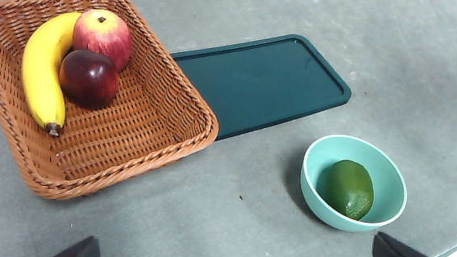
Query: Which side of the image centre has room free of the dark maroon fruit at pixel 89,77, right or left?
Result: Right
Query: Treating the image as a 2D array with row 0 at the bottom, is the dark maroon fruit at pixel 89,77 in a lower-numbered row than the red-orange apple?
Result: Yes
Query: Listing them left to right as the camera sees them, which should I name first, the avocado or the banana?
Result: The banana
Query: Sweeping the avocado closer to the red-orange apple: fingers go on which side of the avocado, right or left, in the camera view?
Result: Right
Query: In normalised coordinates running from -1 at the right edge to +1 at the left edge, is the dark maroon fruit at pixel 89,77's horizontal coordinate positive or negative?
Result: Positive
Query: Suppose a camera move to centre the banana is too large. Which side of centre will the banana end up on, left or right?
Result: Right
